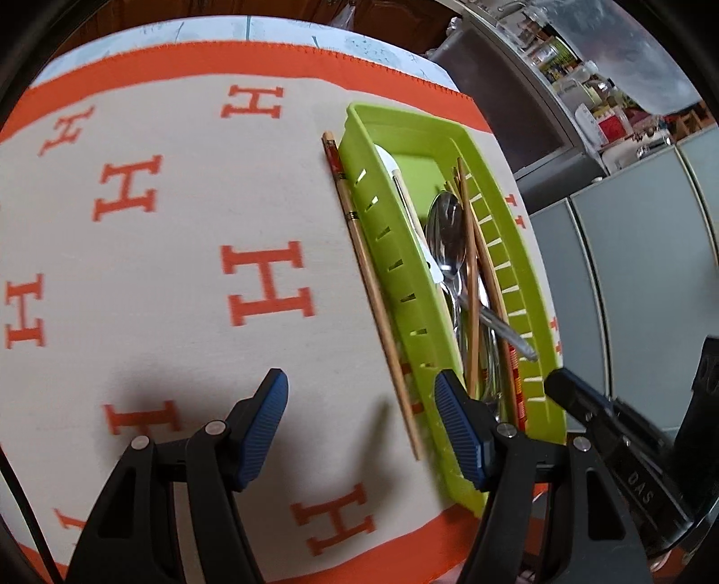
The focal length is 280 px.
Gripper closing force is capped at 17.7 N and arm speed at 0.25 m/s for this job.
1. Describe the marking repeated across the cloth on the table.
The cloth is printed with repeated orange letter H shapes.
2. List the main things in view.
In view are a table with a printed cloth, a green plastic basket, chopsticks, metal spoons, grey cabinet doors, a cluttered counter and black gripper fingers with blue pads.
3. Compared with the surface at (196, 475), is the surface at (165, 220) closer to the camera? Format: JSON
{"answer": false}
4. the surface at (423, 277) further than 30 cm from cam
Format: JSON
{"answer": false}
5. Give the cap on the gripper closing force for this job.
17.7 N
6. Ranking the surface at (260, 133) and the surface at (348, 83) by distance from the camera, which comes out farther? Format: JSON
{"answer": "surface at (348, 83)"}
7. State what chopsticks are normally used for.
They are normally used in pairs for picking up and eating food.
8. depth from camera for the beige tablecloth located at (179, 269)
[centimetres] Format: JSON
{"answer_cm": 12.5}
